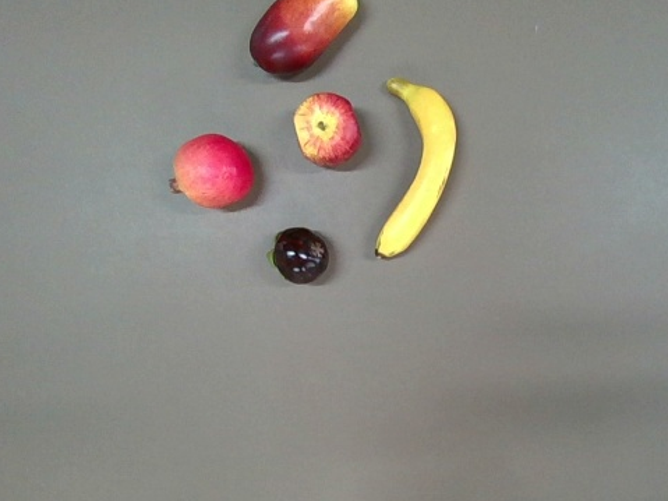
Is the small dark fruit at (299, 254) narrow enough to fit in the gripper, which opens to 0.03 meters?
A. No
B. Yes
A.
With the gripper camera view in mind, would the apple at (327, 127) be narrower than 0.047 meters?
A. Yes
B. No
B.
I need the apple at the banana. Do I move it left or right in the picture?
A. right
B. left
A.
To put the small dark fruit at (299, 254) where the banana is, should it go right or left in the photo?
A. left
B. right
B.
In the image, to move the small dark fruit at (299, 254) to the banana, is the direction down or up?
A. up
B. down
A.
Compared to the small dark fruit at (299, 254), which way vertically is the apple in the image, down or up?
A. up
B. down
A.
